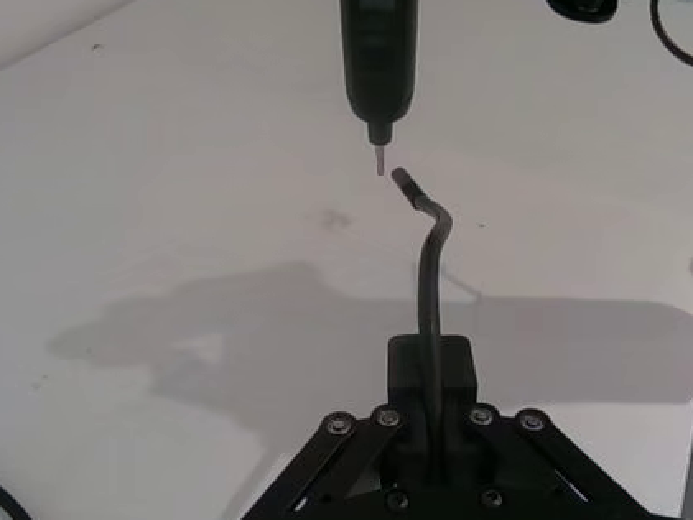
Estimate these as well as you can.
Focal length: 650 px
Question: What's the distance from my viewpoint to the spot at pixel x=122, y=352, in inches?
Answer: The spot at pixel x=122, y=352 sits about 12.2 inches away.

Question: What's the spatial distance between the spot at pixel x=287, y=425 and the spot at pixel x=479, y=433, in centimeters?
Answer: The distance is about 15.1 centimeters.

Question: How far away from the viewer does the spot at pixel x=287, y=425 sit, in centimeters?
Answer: 28.0 centimeters, roughly.

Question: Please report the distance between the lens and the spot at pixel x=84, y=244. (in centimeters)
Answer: I'd estimate 36.3 centimeters.

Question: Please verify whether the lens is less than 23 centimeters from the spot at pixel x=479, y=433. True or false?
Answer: true

